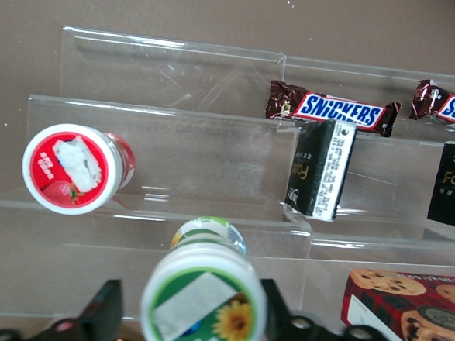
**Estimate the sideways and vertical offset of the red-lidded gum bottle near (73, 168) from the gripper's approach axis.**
left 0.071m, then up 0.061m

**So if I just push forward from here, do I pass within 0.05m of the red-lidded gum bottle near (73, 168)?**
no

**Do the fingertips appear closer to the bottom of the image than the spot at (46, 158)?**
yes

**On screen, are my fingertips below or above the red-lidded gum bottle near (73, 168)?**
below

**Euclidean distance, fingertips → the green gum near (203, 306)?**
0.029m

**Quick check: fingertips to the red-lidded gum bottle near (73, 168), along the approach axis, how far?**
0.027m

